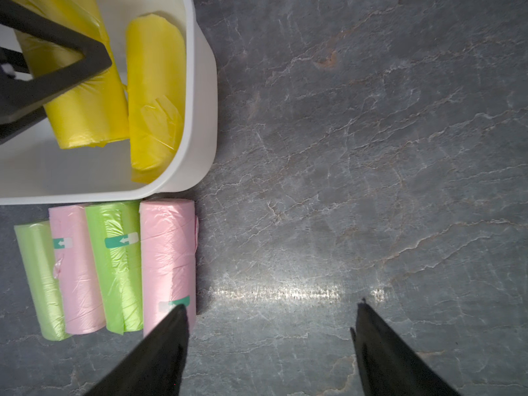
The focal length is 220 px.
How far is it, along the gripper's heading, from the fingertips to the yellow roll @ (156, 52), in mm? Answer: 145mm.
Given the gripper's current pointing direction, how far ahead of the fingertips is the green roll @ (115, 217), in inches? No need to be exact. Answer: 5in.
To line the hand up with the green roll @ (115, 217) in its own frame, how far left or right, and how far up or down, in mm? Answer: Left 151mm / down 29mm.
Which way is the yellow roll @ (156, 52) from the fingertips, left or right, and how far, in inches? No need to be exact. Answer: Left 4in.
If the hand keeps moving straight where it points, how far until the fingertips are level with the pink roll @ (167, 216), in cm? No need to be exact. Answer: 11cm.
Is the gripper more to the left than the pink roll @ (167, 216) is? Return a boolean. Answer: False
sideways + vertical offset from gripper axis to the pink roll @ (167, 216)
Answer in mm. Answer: Left 95mm / down 22mm.
